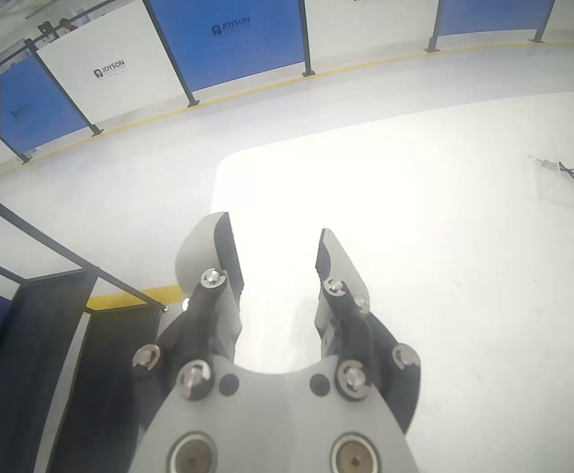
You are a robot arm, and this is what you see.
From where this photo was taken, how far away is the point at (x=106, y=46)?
206 cm

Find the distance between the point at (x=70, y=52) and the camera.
203 cm

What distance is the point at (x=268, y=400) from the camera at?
5 cm

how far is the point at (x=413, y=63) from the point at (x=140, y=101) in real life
322 cm

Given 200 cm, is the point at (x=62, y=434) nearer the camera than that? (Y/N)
Y

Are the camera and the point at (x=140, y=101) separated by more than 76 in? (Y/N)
Y

